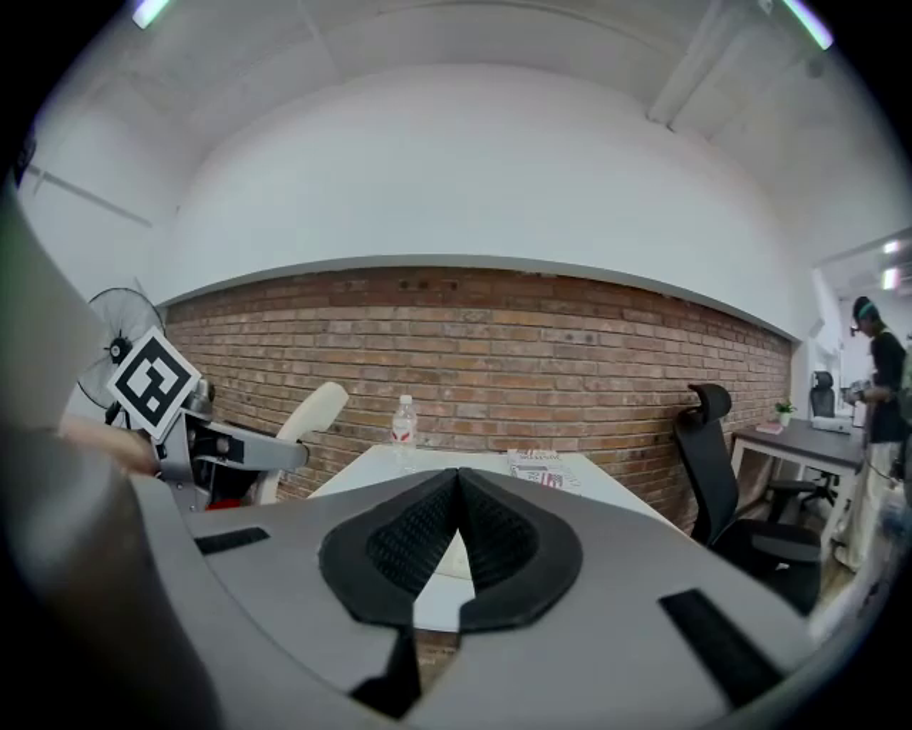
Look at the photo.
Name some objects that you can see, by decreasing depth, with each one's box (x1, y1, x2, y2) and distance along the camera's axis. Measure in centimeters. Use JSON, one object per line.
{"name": "magazine", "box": [507, 449, 581, 493], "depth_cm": 57.4}
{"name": "clear plastic water bottle", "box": [390, 395, 418, 473], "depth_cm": 55.9}
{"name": "white chair", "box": [254, 382, 349, 505], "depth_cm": 21.3}

